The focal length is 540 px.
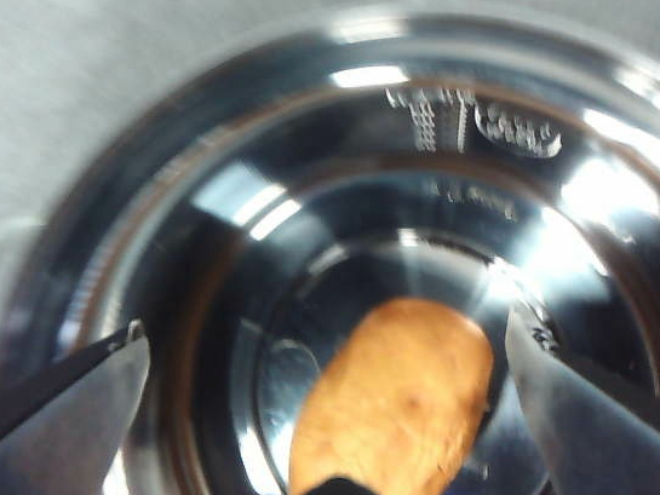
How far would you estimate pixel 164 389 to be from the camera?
0.215 m

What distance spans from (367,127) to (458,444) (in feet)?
0.346

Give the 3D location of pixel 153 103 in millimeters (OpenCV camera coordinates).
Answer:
(-51, -41, 156)

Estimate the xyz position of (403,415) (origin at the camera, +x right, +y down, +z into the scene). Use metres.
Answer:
(0.023, 0.052, 0.170)

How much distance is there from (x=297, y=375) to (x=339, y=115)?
0.416 feet

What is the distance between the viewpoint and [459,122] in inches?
6.80

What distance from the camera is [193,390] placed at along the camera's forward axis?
225 mm

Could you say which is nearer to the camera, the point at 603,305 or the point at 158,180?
the point at 158,180

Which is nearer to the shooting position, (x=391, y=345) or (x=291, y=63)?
(x=291, y=63)

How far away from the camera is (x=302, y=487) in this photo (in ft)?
0.594

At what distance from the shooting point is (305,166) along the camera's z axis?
201 mm

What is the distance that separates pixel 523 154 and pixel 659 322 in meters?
0.071

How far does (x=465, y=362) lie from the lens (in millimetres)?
174

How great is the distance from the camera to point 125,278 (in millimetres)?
178

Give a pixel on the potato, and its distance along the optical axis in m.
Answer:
[400,397], 0.171 m

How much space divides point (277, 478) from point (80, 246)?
13.6cm

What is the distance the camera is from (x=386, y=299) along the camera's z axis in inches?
9.56

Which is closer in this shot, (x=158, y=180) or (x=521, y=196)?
(x=158, y=180)
